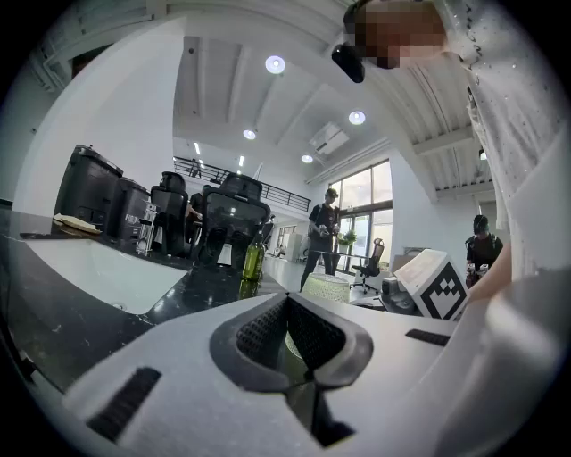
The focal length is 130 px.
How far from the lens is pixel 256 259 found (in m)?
0.42

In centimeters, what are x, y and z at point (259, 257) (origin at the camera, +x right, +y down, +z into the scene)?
(-8.7, 9.5, 41.9)

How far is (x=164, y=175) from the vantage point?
90.6cm

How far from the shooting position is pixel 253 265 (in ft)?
1.36

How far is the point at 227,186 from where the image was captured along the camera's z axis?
90.0 centimetres

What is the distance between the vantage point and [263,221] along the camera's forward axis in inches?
40.82

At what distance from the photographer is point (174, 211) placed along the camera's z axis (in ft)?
3.26

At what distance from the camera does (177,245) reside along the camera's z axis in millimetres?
1067

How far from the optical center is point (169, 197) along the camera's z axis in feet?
3.13

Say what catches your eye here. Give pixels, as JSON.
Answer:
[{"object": "cup", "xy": [332, 287]}]
